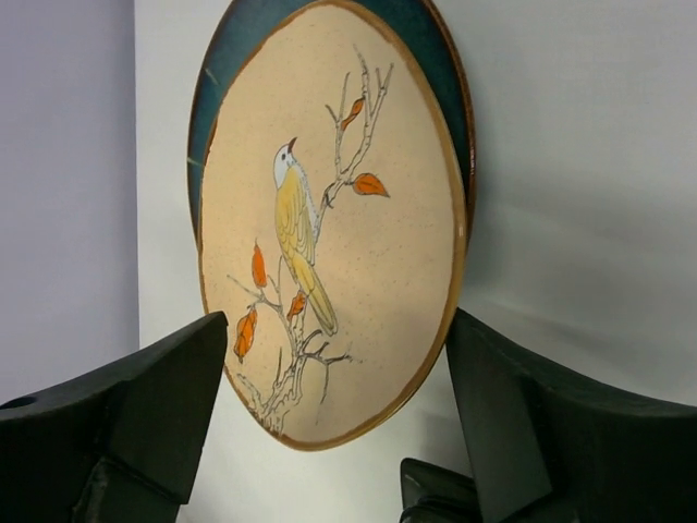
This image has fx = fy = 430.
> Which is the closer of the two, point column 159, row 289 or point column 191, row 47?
Point column 191, row 47
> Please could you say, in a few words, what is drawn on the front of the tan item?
A yellow bird on a branch
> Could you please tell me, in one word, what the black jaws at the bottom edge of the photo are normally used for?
Gripping
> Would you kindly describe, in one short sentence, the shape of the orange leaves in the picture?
The orange leaves are narrow ovals with pointed tips.
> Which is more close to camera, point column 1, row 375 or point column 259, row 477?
Point column 259, row 477
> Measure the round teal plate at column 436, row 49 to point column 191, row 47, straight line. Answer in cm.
25.9 centimeters
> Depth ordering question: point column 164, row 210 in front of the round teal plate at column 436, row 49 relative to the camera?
Nope
